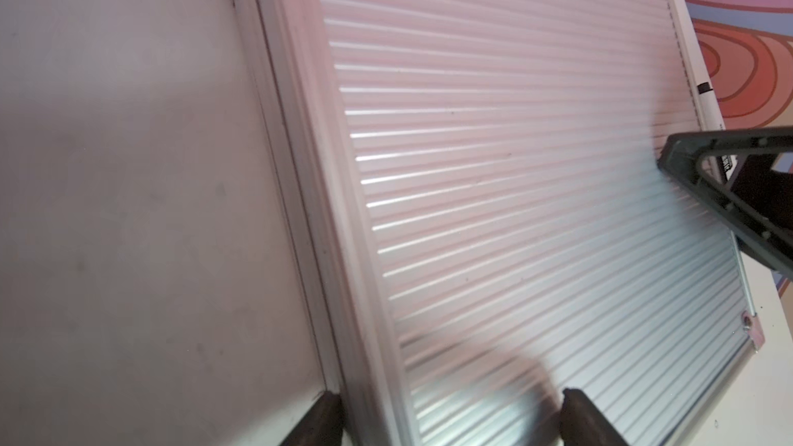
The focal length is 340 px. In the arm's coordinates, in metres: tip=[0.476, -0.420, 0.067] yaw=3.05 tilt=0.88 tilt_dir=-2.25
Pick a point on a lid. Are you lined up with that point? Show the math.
Lid: at (484, 156)
Where the gripper would land if lowered vertically: (445, 414)
Offset right in the picture: about -0.001 m
Offset up in the picture: about 0.064 m
Picture right, in the arm's axes = (cos(yaw), sin(yaw)) = (cos(3.05), sin(3.05)) = (-0.996, 0.091)
Picture up, in the arm's axes = (-sin(yaw), cos(yaw)) = (-0.091, -0.996)
Move = offset right * picture right + offset up * picture up = -0.001 * (-0.996, 0.091) + 0.064 * (-0.091, -0.996) = (-0.005, -0.064) m
Goal = tip + move = (0.476, -0.420) + (-0.005, -0.064) = (0.471, -0.484) m
Length of the move = sqrt((-0.005)^2 + (-0.064)^2) = 0.064 m
Lined up (within 0.02 m)? 0.064 >= 0.02, so no
